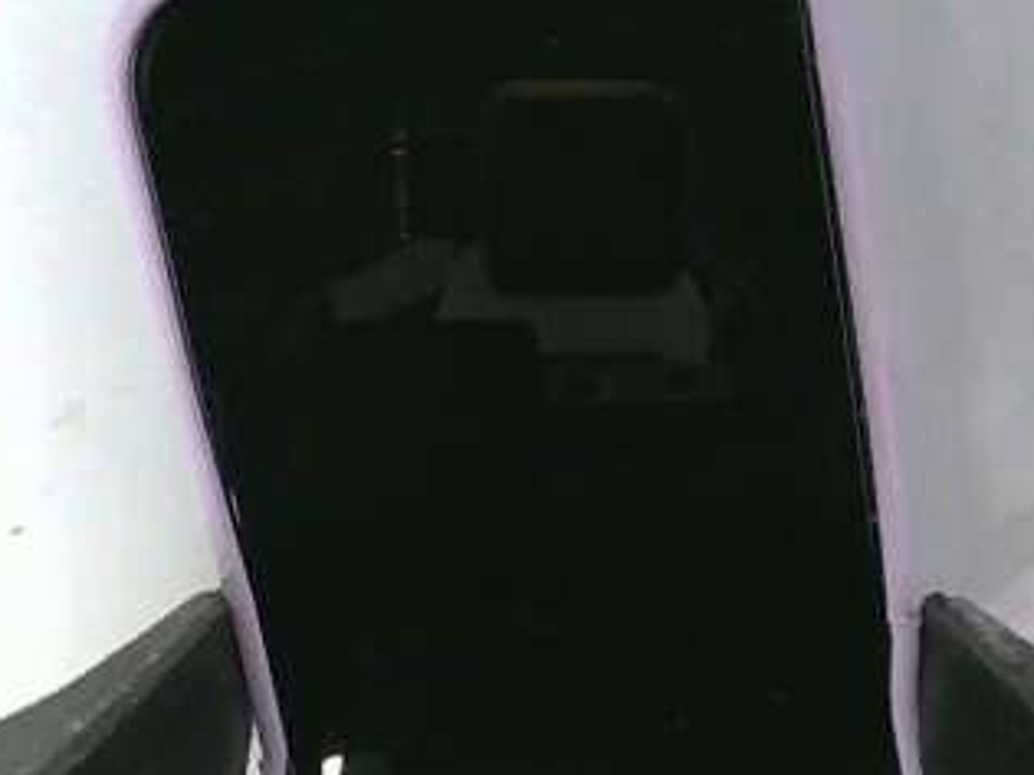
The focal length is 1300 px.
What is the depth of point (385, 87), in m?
0.13
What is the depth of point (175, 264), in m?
0.13
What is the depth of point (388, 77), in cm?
12.9
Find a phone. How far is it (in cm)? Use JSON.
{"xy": [494, 155], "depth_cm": 13.1}
